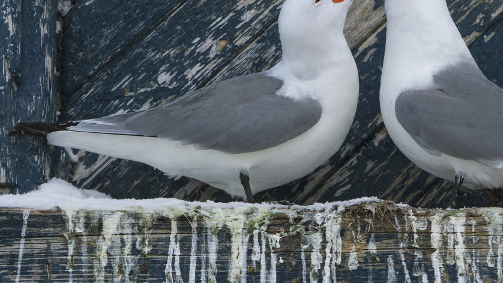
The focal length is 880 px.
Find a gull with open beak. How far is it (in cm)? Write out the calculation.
Pixel: (246, 107)
Edges: (13, 131), (353, 59)
Apparent span = sqrt((353 - 13)^2 + (131 - 59)^2) = 348 px
Actual span: about 34.0 cm
Depth = focal length * actual span / apparent span = 880 * 34.0 / 348 = 86.0 cm
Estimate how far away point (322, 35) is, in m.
0.889
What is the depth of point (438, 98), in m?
0.840
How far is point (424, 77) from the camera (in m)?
0.869
